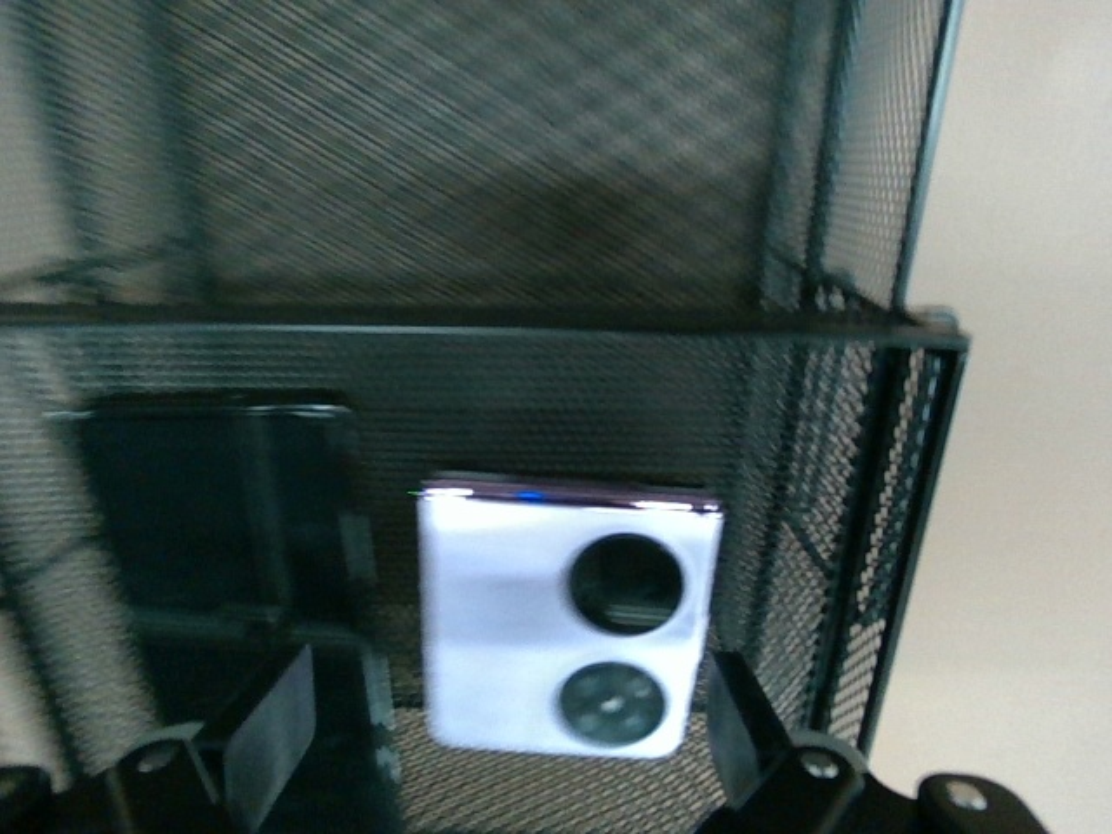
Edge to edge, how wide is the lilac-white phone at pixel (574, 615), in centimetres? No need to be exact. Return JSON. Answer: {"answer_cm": 8}
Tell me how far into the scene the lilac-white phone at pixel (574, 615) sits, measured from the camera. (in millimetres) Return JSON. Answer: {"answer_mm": 179}
